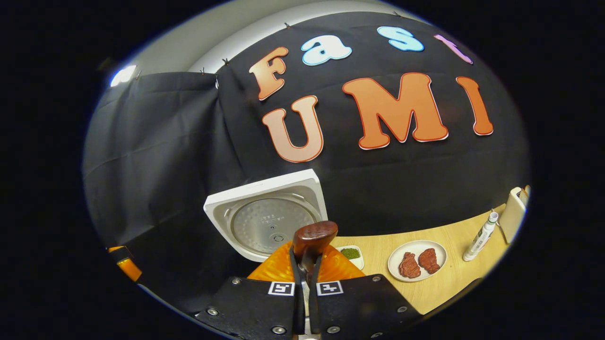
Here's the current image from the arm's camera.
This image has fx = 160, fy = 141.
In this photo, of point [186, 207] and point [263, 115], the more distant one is point [263, 115].
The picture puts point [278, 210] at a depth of 0.286 m.
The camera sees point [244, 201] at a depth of 0.264 m.
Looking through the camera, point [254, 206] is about 0.272 m away.
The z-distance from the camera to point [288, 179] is 0.274 m.
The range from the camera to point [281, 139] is 0.738 m.
